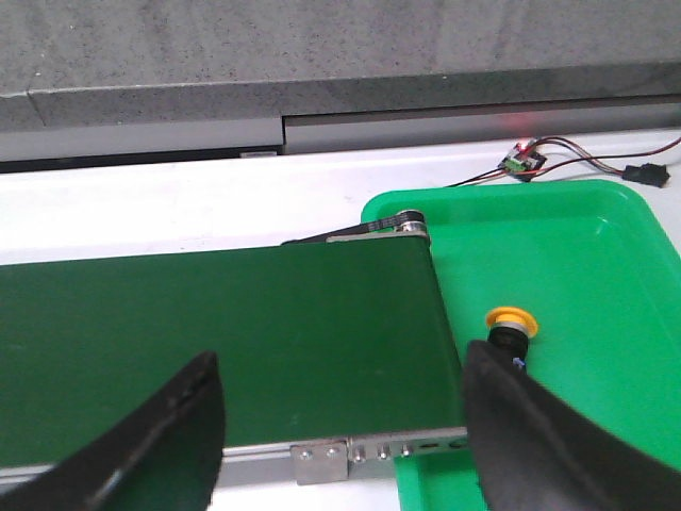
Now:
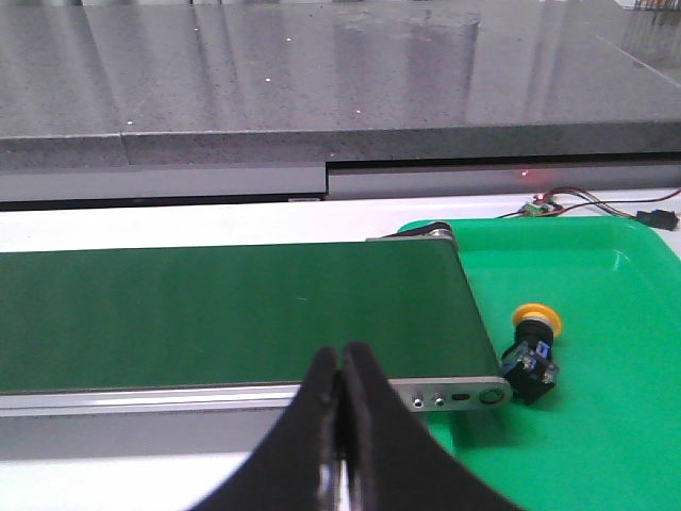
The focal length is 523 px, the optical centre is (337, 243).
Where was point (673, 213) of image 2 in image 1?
[664, 167]
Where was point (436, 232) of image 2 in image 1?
[408, 225]
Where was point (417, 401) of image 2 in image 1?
[383, 456]
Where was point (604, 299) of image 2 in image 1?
[586, 283]
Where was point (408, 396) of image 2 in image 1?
[373, 451]
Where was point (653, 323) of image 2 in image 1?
[635, 311]
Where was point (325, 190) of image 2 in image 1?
[282, 142]
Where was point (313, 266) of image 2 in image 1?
[267, 279]
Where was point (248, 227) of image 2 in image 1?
[196, 195]
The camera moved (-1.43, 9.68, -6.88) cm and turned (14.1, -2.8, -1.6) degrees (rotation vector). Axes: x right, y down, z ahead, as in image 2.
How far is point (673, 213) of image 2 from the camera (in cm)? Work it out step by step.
Match in image 1: (664, 167)
Lens distortion: small
Without the rotation = (664, 167) rotated by (-14.1, 2.8, 1.6) degrees = (700, 306)
Shift in y = 306 - 213 = 93 px
Pixels from centre = 306 - 243 = 63 px
Depth = (focal length * move down - pixels from centre * move ahead) / shift = (523 * 9.68 - 63 * (-6.88)) / 93 = (5062.64 - (-433.44)) / 93 = 5496.08 / 93 = 59.1 cm
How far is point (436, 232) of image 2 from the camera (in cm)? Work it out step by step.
Match in image 1: (408, 225)
Lens distortion: small
Without the rotation = (408, 225) rotated by (-14.1, 2.8, 1.6) degrees = (435, 358)
Shift in y = 358 - 232 = 126 px
Pixels from centre = 358 - 243 = 115 px
Depth = (focal length * move down - pixels from centre * move ahead) / shift = (523 * 9.68 - 115 * (-6.88)) / 126 = (5062.64 - (-791.2)) / 126 = 5853.84 / 126 = 46.5 cm
